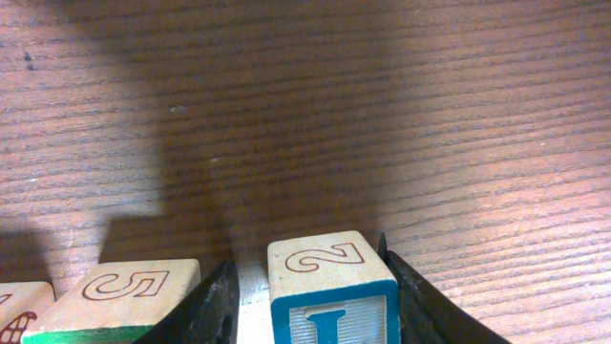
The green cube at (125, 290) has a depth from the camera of 7.7 centimeters.
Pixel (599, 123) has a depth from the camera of 10.4 centimeters.
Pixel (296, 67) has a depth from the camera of 8.9 centimeters.
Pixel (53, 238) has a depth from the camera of 8.9 centimeters.
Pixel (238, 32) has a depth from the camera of 8.5 centimeters.
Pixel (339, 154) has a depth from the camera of 9.5 centimeters.
